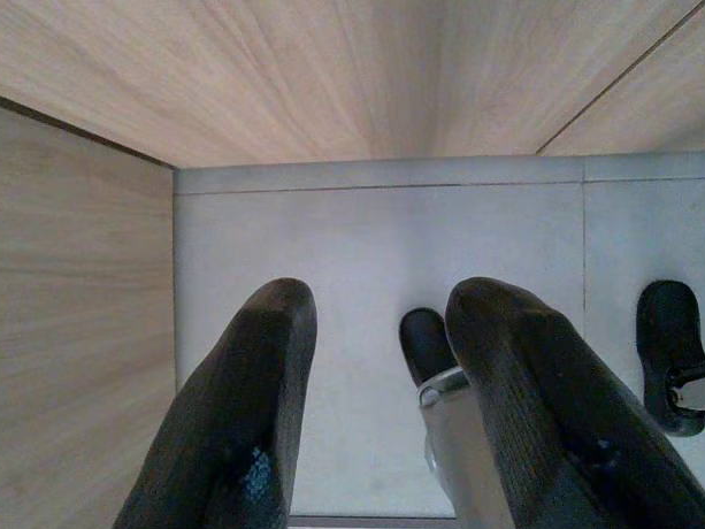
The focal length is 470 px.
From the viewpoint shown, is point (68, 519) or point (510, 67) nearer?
point (510, 67)

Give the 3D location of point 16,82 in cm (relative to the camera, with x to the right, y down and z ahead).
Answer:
(-25.0, -13.6, 35.0)

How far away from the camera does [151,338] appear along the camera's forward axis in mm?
622

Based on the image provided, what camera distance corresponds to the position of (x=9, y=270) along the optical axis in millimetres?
402

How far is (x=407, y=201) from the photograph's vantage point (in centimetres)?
65.3

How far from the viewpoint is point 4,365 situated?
397mm

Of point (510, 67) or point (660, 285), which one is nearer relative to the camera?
point (510, 67)

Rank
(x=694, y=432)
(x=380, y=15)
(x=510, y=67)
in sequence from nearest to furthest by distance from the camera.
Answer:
(x=380, y=15), (x=510, y=67), (x=694, y=432)

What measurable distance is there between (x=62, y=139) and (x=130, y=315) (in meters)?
0.219

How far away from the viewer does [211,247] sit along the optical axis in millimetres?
691

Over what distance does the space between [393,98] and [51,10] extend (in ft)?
0.782

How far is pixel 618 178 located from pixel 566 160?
71 mm

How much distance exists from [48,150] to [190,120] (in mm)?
136

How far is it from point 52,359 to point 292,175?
372mm

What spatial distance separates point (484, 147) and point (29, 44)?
453mm

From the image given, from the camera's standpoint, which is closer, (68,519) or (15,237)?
(15,237)

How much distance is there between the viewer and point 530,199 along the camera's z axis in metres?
0.636

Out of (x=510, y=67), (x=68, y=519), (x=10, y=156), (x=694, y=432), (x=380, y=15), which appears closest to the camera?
(x=380, y=15)

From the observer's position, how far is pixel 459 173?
2.106 ft

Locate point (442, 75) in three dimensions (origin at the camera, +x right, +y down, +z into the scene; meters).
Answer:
(0.065, -0.138, 0.340)

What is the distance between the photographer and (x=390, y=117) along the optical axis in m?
0.441

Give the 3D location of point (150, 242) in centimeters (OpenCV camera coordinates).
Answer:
(-26.8, -2.9, 62.0)

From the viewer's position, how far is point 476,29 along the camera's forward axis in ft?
0.891
